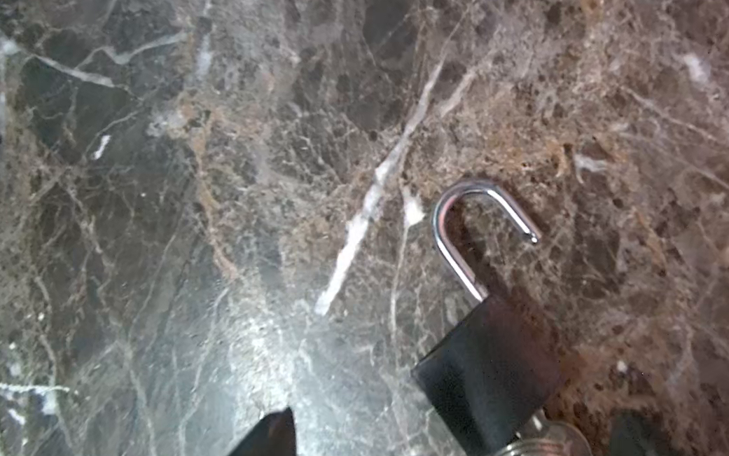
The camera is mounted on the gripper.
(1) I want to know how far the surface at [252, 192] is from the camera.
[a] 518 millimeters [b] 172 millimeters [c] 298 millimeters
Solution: [b]
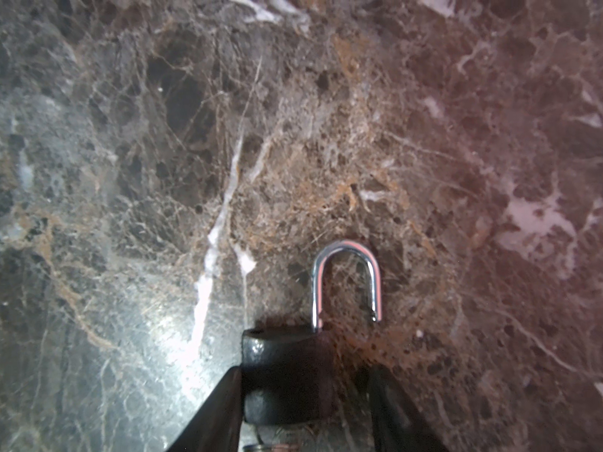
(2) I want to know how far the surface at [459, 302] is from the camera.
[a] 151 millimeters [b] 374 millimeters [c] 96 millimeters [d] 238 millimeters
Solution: [c]
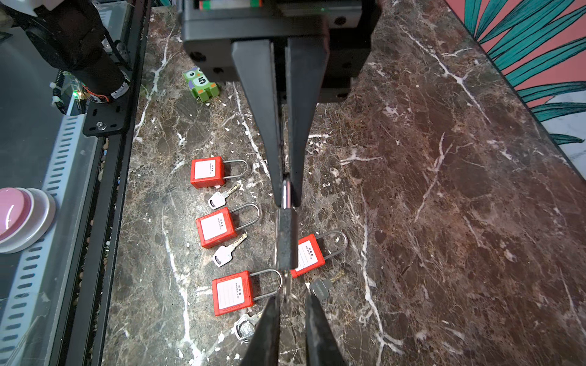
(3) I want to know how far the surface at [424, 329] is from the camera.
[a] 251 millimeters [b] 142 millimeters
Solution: [a]
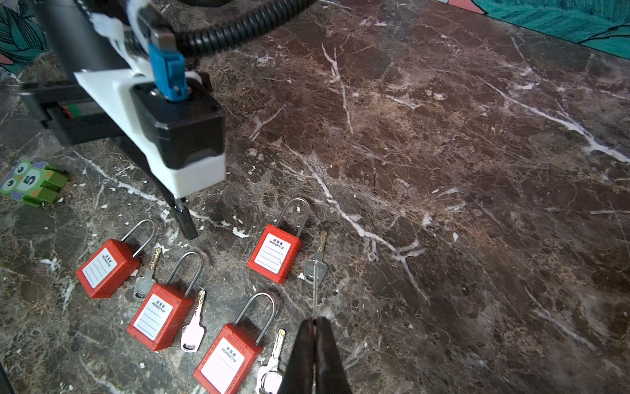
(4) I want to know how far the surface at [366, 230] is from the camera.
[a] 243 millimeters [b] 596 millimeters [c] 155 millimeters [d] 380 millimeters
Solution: [a]
